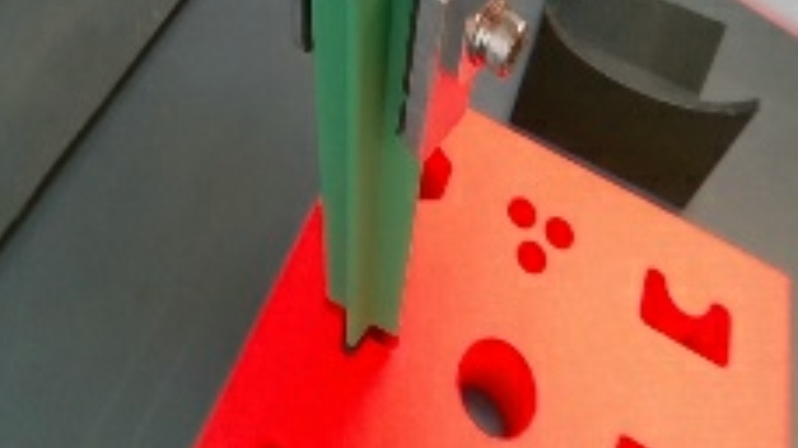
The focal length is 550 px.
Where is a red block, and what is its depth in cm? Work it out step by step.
Position in the image: (631, 358)
Edges: (239, 367), (785, 367)
Apparent span = 785 - 239 = 546 px
Physical span ≈ 25.1 cm
Distance = focal length · physical span / apparent span = 550 · 25.1 / 546 = 25.3 cm
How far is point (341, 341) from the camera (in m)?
0.25
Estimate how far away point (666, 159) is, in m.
0.33
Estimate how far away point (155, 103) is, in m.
0.37
